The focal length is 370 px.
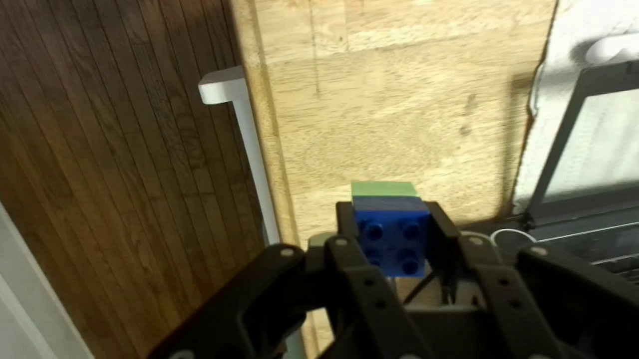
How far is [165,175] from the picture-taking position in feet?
4.357

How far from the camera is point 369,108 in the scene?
341 millimetres

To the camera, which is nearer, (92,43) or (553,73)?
(553,73)

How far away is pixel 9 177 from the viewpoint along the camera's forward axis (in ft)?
4.102

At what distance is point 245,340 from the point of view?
85 mm

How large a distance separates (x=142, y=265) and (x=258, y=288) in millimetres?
1576

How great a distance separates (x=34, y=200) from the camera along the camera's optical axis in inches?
51.00

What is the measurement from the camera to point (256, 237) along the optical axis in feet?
4.914

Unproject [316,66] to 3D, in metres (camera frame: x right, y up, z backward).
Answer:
(-0.004, 0.100, -0.317)

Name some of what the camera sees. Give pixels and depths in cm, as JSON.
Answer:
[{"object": "lowered oven door", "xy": [598, 139], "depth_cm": 39.4}, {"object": "white cloth", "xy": [548, 110], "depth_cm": 36.8}, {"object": "stacked blocks", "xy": [394, 239], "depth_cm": 15.4}]

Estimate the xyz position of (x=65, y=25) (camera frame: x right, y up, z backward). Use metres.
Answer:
(-0.760, 0.464, -1.085)

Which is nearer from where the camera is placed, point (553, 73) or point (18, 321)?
point (553, 73)

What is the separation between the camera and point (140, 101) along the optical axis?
1211mm

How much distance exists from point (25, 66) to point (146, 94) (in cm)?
34.3

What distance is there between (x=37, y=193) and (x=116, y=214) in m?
0.259

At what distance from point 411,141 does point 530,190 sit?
0.527 feet

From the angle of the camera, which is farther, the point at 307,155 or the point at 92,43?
the point at 92,43

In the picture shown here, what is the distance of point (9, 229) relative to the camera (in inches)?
51.19
